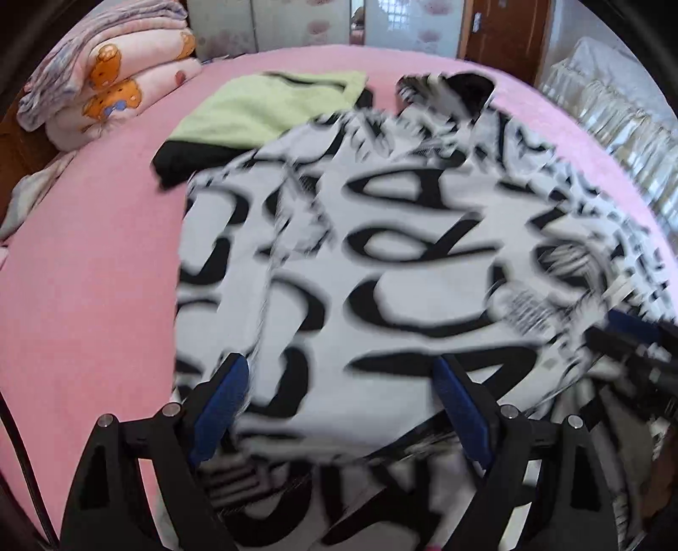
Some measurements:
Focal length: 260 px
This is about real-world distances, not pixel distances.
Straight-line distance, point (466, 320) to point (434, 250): 57 mm.
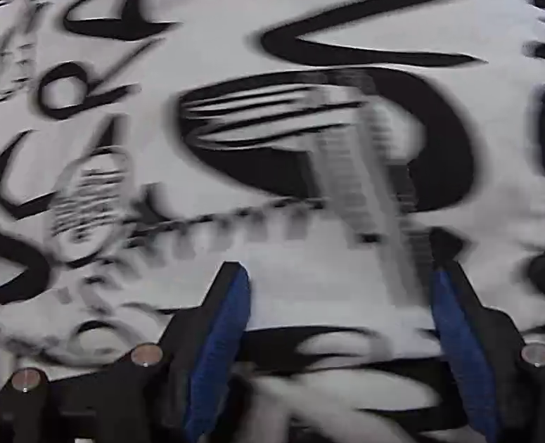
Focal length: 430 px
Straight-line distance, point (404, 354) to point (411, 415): 20 mm.
